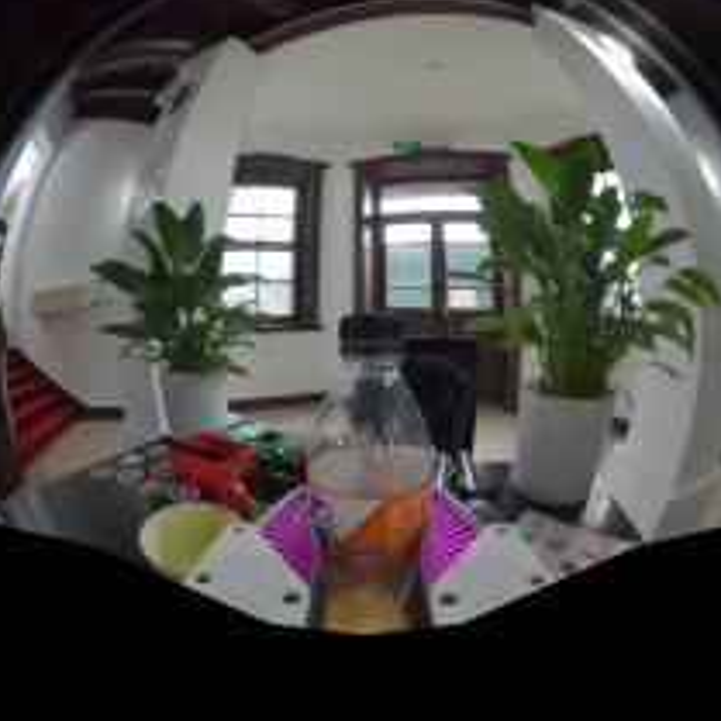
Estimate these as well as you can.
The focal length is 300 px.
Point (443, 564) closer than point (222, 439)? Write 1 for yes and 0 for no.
1
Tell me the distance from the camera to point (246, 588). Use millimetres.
Point (246, 588) sits about 59 mm away.
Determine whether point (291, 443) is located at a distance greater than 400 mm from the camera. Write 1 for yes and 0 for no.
1
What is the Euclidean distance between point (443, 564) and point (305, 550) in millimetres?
Straight line: 46 mm.
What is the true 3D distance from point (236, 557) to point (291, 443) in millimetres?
443 mm or so.
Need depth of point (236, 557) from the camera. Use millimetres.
Looks like 72 mm.
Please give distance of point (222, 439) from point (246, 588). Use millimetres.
That's roughly 461 mm.
